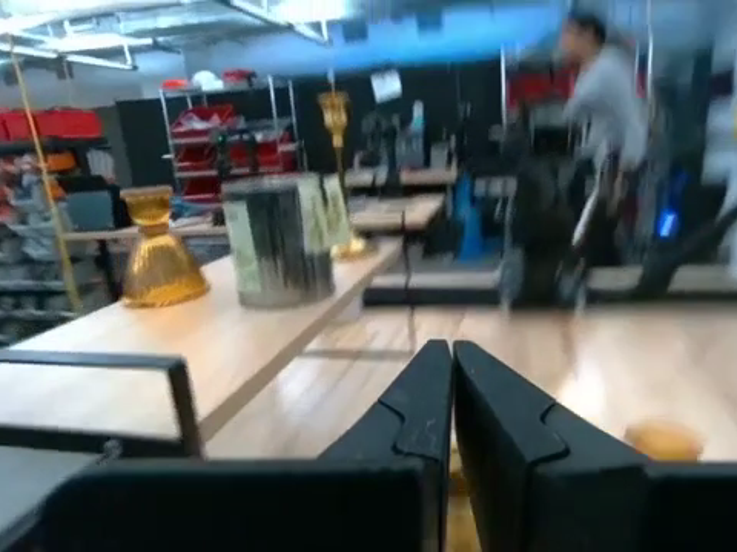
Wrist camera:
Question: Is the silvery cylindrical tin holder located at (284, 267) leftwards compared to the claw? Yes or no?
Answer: Yes.

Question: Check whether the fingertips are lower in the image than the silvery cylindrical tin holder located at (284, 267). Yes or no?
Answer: Yes.

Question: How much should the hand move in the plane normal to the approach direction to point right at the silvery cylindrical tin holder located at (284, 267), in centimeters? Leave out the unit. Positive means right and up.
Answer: (-9.8, -5.7)

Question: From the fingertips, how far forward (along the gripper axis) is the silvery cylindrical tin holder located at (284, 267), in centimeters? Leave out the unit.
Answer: 24.2

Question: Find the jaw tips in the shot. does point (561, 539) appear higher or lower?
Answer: Lower.

